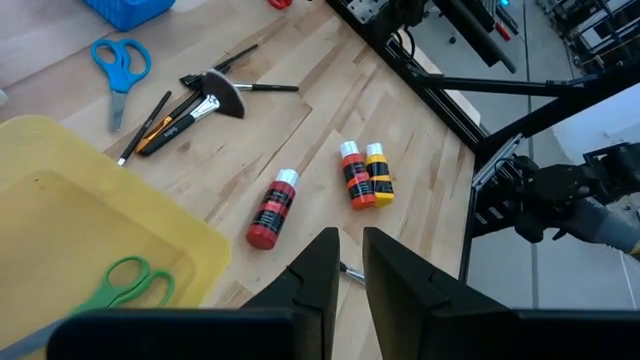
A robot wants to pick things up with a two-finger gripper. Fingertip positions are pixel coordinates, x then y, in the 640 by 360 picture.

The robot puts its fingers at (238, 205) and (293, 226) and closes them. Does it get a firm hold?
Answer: Yes

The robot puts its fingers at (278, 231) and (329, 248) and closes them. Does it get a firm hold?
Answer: No

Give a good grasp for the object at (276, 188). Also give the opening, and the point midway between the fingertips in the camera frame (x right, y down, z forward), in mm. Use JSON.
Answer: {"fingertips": [[251, 197], [289, 219]], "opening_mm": 52, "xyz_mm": [-61, 30, 381]}

